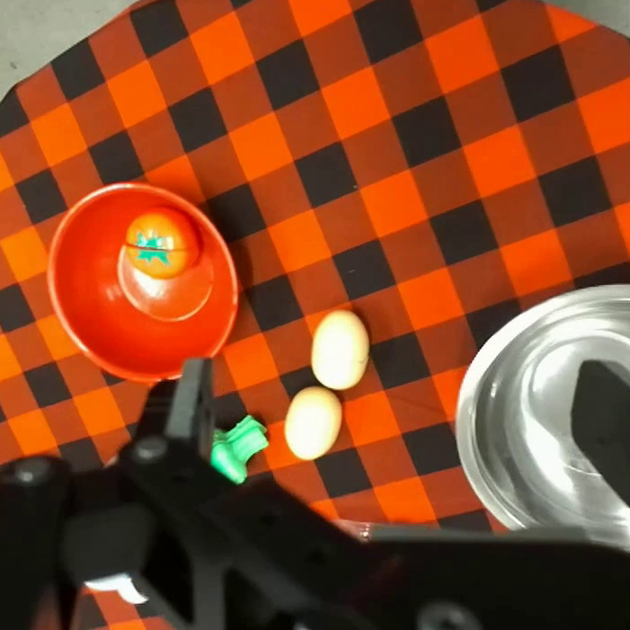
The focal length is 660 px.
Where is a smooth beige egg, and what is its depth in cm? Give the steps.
Pixel: (315, 406)
Endpoints: (304, 458), (321, 388)
Apparent span = √((321 − 304)² + (458 − 388)²) = 72 px
Physical span ≈ 6.3 cm
Distance = focal length × physical span ÷ apparent span = 660 × 6.3 ÷ 72 = 57.8 cm
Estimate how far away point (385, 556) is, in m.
0.086
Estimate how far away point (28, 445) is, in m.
0.664
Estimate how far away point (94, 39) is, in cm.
53.0
